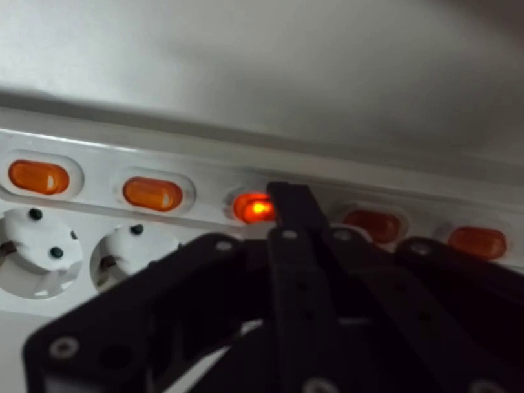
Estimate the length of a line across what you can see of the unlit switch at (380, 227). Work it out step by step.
Real size ~ 2.4 cm
Opposite edges: (342, 221), (402, 231)
Apparent size = sqrt((402 - 342)**2 + (231 - 221)**2) = 61 px
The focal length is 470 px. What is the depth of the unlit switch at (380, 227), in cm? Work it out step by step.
Distance = focal length * real size / apparent size = 470 * 2.4 / 61 = 18.5 cm
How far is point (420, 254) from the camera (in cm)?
11.8
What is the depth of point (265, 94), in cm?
20.1
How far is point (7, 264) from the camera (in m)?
0.196
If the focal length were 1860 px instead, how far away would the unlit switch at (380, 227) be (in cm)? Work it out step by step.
Distance = focal length * real size / apparent size = 1860 * 2.4 / 61 = 73.2 cm
